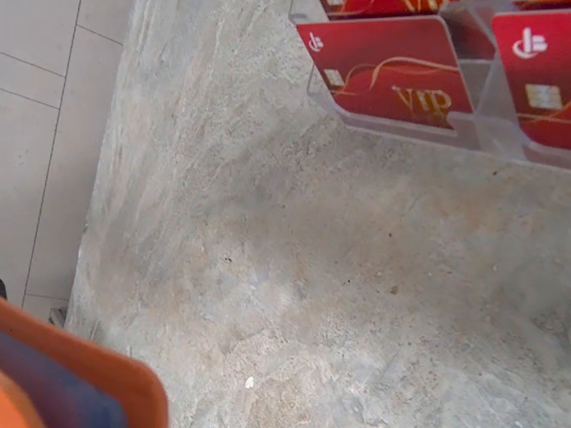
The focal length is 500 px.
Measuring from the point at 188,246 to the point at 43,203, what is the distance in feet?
1.19

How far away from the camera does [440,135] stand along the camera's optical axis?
0.729 ft

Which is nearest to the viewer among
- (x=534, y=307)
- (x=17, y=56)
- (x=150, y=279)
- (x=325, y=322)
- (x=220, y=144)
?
(x=534, y=307)

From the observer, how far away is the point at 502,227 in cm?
20.1

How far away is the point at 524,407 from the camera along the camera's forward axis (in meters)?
0.18

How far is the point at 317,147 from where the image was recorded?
29.9cm

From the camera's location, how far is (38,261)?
670 millimetres

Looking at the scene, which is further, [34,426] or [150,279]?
[150,279]

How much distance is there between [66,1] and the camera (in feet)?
2.15

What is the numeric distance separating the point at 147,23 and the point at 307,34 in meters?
0.38

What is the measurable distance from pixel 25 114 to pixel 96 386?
65.0 centimetres

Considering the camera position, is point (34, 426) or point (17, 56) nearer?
point (34, 426)

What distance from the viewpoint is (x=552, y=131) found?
0.587 feet

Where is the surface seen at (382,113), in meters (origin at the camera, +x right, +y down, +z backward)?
(0.044, -0.041, -0.251)

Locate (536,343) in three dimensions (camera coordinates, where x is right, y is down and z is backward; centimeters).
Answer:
(8.8, 4.4, -18.0)

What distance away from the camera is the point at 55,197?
0.67m

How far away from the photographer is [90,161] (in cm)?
68.9

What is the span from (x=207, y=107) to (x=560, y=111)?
29.7cm

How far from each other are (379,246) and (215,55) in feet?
0.81

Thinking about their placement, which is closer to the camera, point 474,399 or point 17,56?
point 474,399

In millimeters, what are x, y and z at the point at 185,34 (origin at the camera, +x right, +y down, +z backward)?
(-94, -147, -487)

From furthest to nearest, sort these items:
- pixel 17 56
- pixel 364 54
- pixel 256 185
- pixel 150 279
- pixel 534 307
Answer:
1. pixel 17 56
2. pixel 150 279
3. pixel 256 185
4. pixel 364 54
5. pixel 534 307

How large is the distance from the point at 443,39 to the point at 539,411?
0.407 ft
